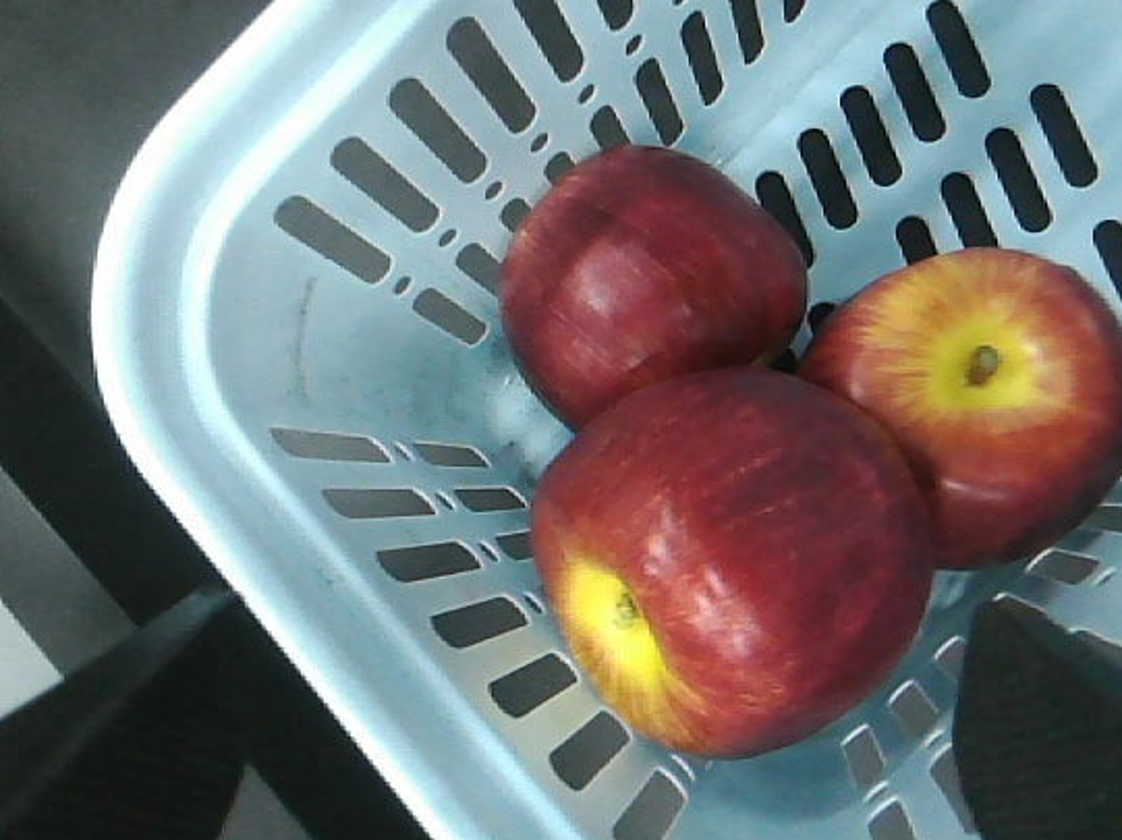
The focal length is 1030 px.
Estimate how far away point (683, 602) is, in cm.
19.8
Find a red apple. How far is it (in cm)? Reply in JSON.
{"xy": [646, 272], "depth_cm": 25.1}
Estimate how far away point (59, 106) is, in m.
0.37
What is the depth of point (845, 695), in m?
0.20
